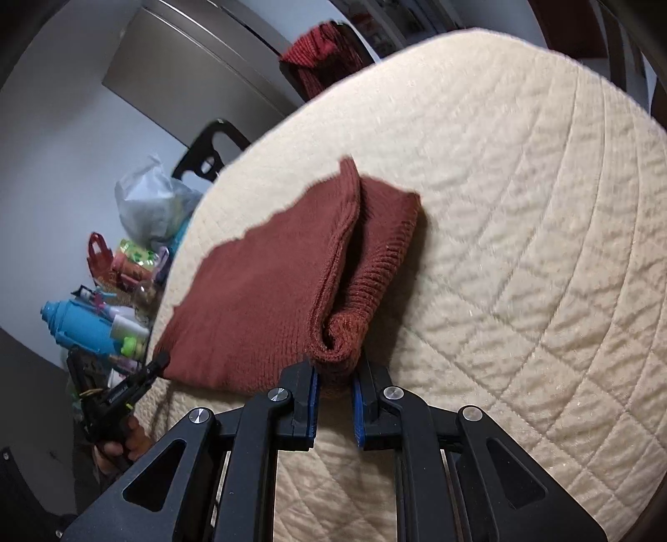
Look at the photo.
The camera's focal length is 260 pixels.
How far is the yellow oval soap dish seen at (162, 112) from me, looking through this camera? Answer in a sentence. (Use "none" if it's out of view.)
none
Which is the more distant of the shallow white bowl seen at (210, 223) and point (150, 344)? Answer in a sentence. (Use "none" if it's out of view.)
none
